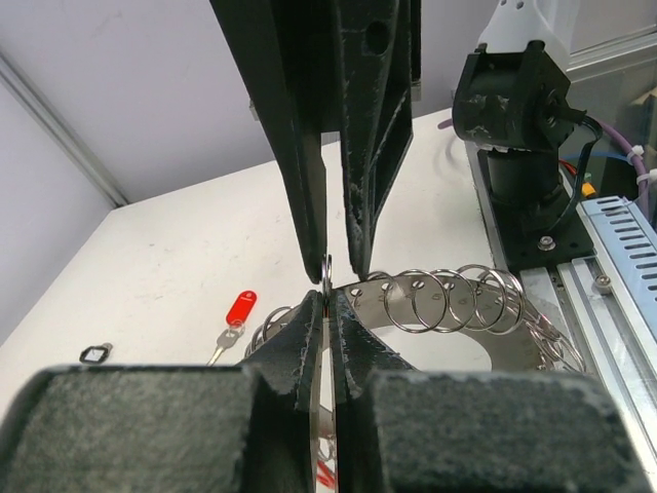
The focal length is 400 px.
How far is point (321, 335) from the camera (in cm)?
10.0
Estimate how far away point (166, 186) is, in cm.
85.2
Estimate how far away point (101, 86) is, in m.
0.715
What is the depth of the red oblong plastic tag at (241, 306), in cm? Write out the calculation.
Actual span ≈ 4.6 cm
Opposite edges: (232, 326), (250, 290)
Apparent span = √((250 − 232)² + (326 − 290)²) = 40 px
Distance = focal length × actual span / apparent span = 400 × 4.6 / 40 = 46.0 cm
